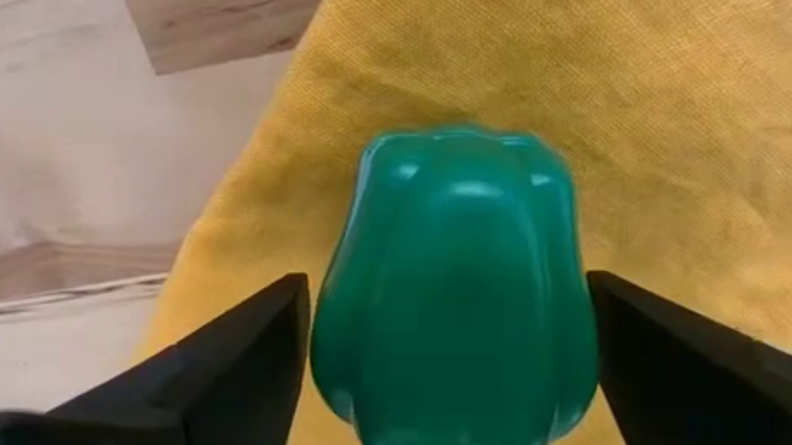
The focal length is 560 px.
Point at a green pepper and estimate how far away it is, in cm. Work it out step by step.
Location: (452, 311)
Opposite edges: (320, 296), (592, 311)
Size in the image = √((592 - 320)² + (311 - 296)²) = 272 px
Real size ≈ 4.1 cm
Depth = focal length · real size / size in the image = 560 · 4.1 / 272 = 8.4 cm
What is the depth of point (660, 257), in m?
0.11
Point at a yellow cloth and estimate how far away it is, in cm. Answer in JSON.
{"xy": [701, 78], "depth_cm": 9.2}
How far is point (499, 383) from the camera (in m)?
0.08
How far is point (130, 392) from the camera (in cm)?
6.2
